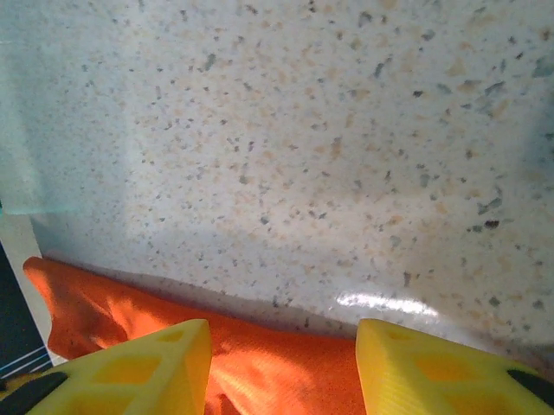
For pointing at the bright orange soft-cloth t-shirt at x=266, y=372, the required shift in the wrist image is down.
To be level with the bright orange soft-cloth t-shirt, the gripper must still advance 3 centimetres.
